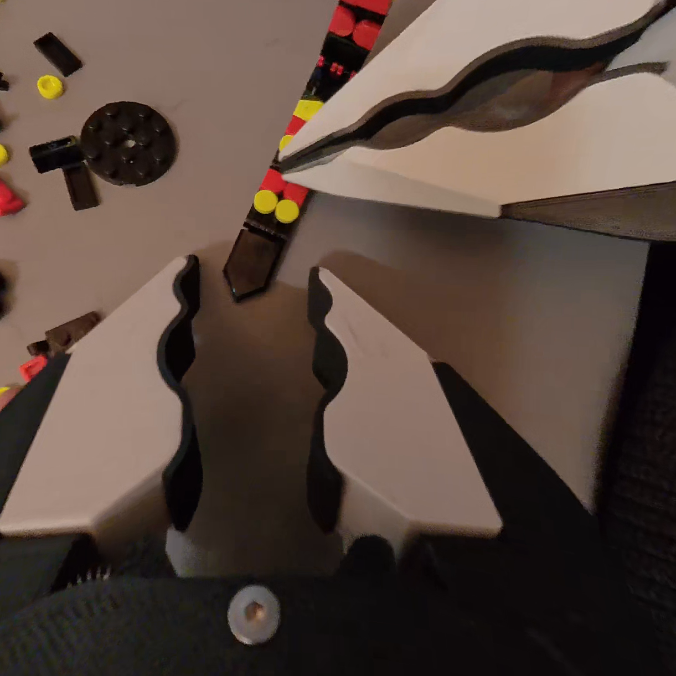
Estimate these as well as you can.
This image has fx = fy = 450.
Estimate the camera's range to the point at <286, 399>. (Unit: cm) The camera is 15.0 centimeters from the point at <286, 399>.
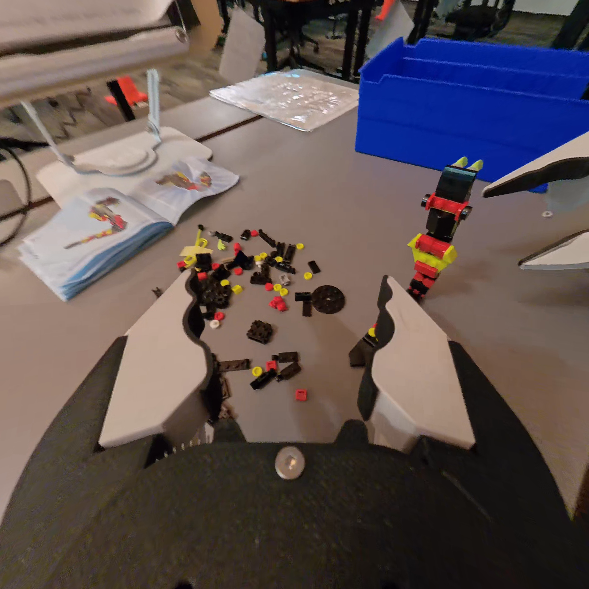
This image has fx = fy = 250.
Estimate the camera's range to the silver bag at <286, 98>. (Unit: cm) The camera is 53.8 centimeters from the silver bag at <286, 98>.
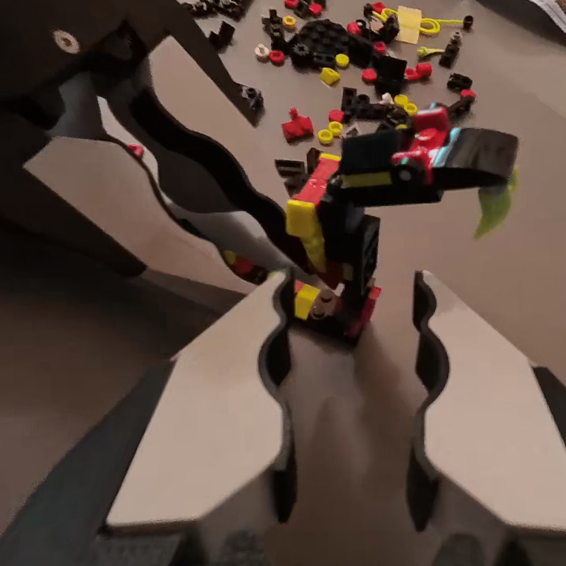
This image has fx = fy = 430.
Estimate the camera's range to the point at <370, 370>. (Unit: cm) The camera is 18.2 centimeters from the point at <370, 370>.
